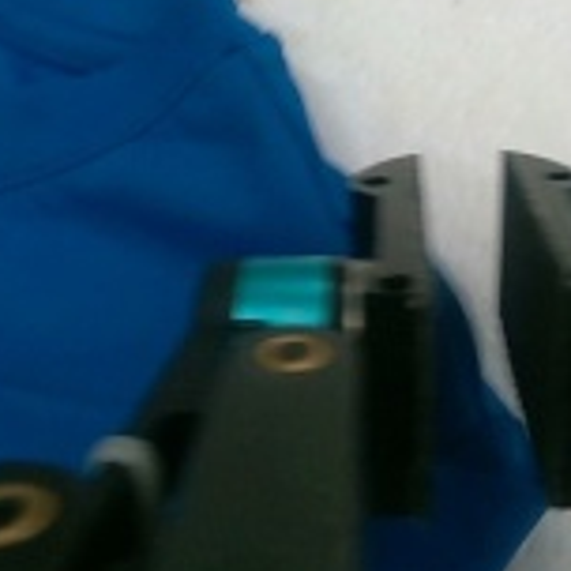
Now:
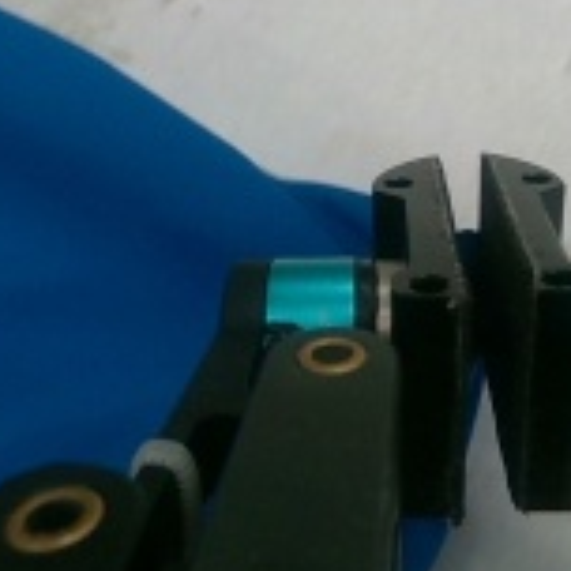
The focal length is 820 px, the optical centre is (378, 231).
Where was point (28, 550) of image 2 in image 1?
on the gripper
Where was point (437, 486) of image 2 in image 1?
on the gripper
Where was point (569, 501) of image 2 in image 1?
on the gripper
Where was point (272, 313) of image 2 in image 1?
on the gripper
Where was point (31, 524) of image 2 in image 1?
on the gripper
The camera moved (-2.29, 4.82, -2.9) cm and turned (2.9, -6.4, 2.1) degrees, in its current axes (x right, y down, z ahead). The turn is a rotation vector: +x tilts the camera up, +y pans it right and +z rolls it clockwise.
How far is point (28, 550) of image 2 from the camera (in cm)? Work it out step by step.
Same point in image 1: it moves with the camera, so can't triangulate
Depth ~ 5.3 cm
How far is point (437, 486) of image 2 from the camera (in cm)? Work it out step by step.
Same point in image 1: it moves with the camera, so can't triangulate
Depth ~ 8.6 cm
